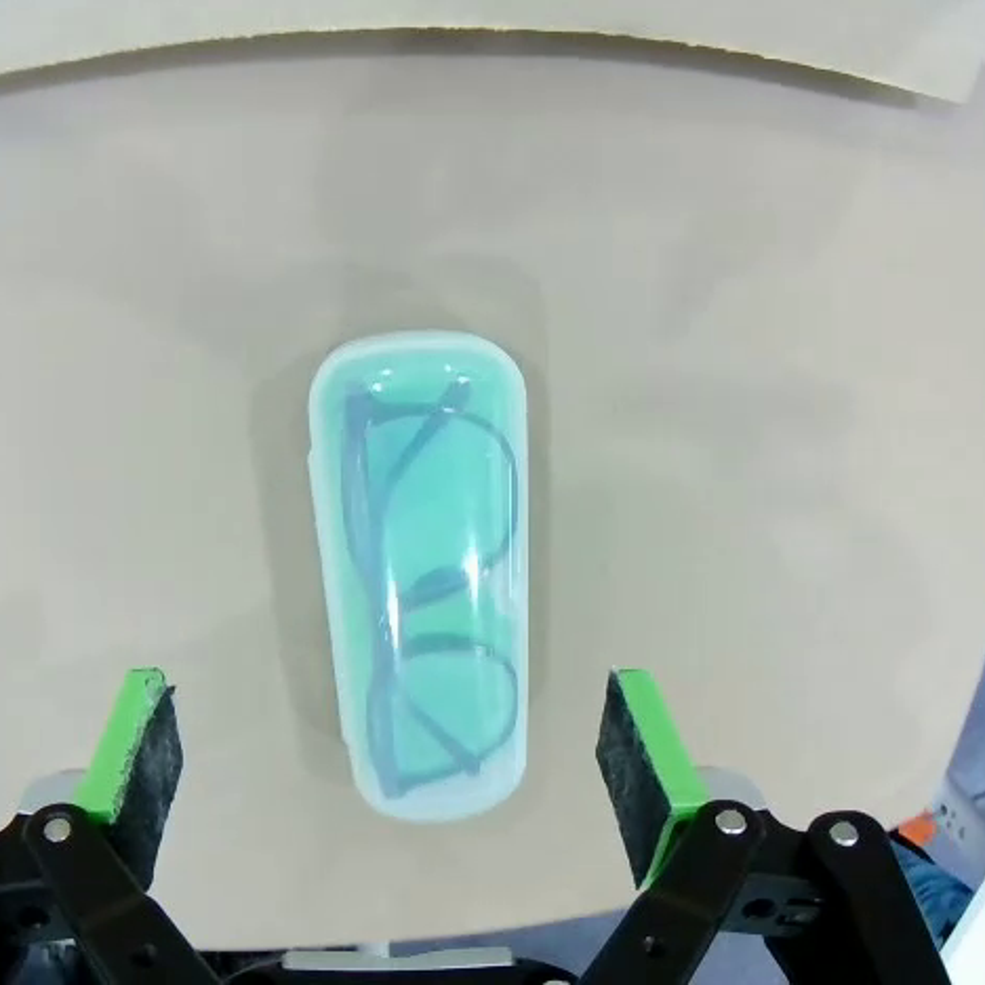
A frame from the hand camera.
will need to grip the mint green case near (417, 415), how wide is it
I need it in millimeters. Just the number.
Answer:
60
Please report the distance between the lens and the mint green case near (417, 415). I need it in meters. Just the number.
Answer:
0.204
